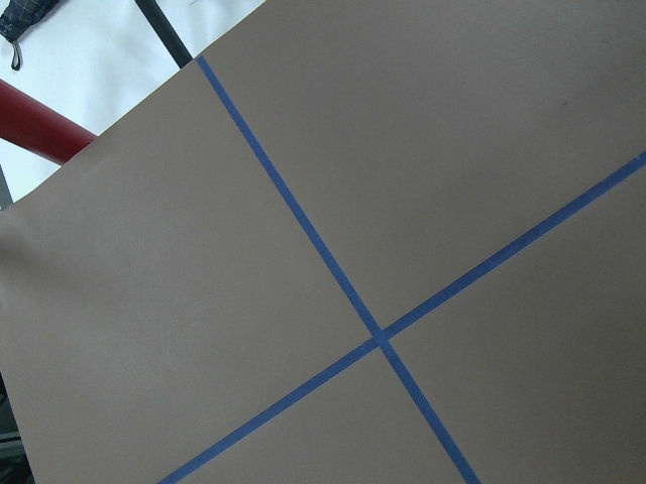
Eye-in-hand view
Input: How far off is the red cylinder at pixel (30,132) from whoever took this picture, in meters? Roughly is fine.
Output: It's about 0.57 meters away.
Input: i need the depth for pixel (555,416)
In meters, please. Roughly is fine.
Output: Roughly 0.37 meters from the viewpoint.
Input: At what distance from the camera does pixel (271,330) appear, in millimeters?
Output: That's 459 millimeters.
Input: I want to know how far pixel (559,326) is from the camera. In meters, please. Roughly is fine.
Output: Depth: 0.38 meters.
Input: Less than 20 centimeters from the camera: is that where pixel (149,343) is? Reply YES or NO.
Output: NO
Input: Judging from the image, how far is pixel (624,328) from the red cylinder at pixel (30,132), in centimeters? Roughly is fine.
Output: Best guess: 66 centimeters.
